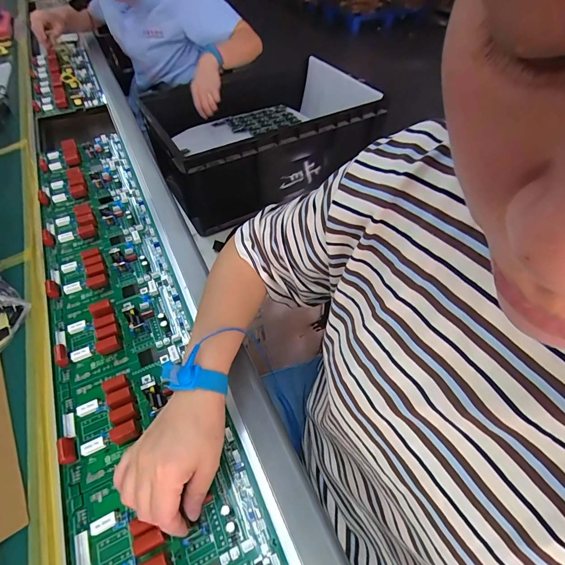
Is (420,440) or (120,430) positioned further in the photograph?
(120,430)

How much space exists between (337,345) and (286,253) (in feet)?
0.376

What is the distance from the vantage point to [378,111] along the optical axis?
2.915ft

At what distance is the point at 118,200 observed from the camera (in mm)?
612

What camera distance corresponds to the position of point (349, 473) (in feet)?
1.060

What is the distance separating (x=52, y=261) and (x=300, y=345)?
670mm

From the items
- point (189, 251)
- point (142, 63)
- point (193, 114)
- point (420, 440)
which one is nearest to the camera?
point (420, 440)

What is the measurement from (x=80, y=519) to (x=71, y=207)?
0.499m

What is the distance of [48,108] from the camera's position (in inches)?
32.93

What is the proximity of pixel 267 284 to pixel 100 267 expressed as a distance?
10.61 inches

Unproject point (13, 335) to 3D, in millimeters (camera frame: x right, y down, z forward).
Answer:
(-343, 67, 425)

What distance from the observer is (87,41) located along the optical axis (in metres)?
1.150

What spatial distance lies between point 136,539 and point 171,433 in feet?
0.344

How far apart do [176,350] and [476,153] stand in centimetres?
39.7

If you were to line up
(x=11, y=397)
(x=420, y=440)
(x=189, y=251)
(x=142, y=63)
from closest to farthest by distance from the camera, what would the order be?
(x=420, y=440) < (x=11, y=397) < (x=189, y=251) < (x=142, y=63)

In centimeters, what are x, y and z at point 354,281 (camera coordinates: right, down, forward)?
(6.2, -0.1, 28.6)

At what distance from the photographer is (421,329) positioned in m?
0.233

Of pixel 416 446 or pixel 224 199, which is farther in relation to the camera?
pixel 224 199

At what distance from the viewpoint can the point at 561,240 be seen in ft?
0.211

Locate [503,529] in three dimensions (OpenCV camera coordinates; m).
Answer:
(0.126, 0.141, 0.190)

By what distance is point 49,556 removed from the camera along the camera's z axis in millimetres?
300

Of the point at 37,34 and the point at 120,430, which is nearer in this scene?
the point at 120,430

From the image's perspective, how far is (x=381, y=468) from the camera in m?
0.256
